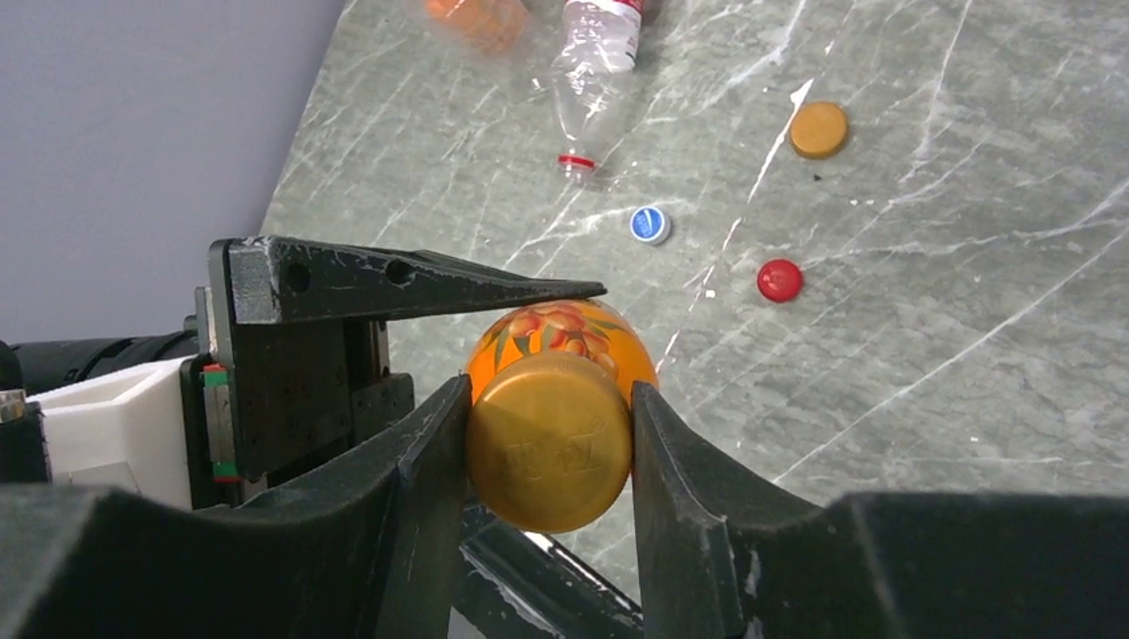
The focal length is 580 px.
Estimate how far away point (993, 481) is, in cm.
37.6
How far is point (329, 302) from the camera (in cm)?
15.5
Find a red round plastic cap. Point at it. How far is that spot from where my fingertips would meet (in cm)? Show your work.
Where the fingertips would meet: at (552, 389), depth ~ 14.9 cm
Red round plastic cap: at (778, 278), depth ~ 42.5 cm
Forward = object depth - fingertip depth = 42.5 - 14.9 = 27.6 cm
Right of the fingertips ~ 15.6 cm
Down from the fingertips ~ -4.7 cm
Distance = sqrt(forward**2 + right**2 + down**2) = sqrt(27.6**2 + 15.6**2 + (-4.7)**2) = 32.1 cm
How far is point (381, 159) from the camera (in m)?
0.61
